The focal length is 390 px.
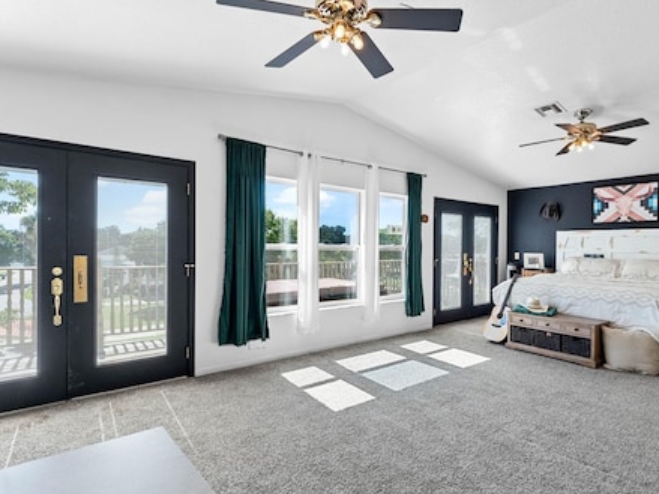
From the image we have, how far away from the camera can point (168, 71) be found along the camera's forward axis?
133 inches

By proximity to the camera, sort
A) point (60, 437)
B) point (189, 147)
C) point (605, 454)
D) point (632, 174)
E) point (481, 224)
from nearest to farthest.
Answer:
point (605, 454) < point (60, 437) < point (189, 147) < point (632, 174) < point (481, 224)

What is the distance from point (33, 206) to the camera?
3.24 metres

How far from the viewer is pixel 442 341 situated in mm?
5013

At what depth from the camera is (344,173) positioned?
4.90 m

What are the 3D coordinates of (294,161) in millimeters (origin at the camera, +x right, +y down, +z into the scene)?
(-356, -965, 4510)

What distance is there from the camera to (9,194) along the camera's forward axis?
316cm

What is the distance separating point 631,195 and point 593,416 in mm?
4389

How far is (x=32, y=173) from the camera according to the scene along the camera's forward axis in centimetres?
323

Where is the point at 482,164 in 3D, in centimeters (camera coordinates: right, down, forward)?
(248, -132, 607)

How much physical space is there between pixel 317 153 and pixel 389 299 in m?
2.22

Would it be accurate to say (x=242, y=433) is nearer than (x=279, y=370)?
Yes

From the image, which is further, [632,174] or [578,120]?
[632,174]

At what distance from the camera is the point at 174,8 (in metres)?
2.43

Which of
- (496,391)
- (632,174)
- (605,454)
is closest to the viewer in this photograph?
(605,454)

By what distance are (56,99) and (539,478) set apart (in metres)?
4.24

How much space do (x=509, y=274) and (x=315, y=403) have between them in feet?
17.1

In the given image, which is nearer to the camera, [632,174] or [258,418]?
[258,418]

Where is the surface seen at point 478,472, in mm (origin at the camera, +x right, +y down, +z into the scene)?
(844, 1262, 2128)

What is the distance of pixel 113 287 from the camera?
3576 millimetres

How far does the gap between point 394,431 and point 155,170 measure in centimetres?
297

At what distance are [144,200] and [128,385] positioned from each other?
1619 millimetres

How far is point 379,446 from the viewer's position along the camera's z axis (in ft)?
8.06
